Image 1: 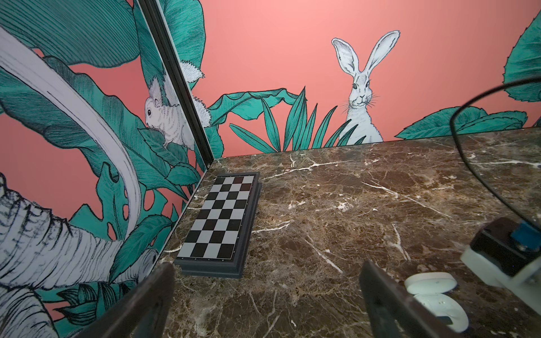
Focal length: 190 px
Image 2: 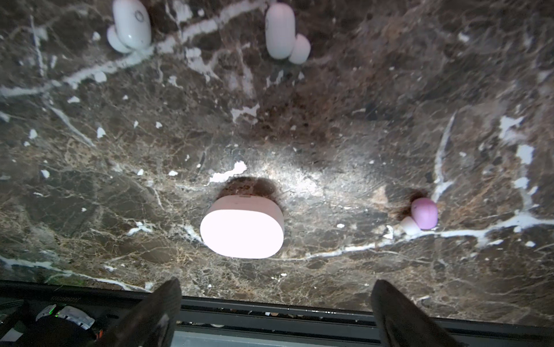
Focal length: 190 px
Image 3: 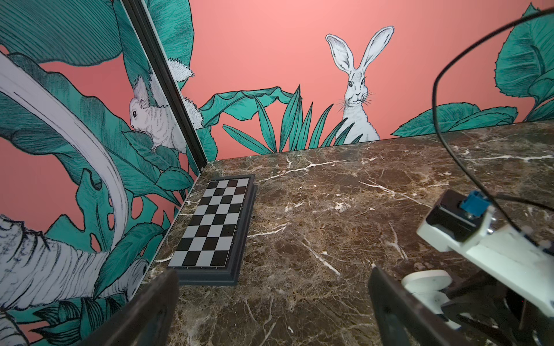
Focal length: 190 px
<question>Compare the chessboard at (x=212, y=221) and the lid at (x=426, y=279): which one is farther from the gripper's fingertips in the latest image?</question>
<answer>the chessboard</answer>
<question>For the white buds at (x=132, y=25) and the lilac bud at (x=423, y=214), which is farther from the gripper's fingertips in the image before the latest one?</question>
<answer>the white buds</answer>
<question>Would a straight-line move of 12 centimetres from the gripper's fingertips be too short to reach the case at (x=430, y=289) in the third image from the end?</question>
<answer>yes</answer>
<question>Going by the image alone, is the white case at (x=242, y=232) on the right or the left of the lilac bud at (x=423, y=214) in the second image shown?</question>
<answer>left</answer>
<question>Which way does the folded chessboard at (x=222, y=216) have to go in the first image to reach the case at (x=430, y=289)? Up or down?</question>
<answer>down</answer>
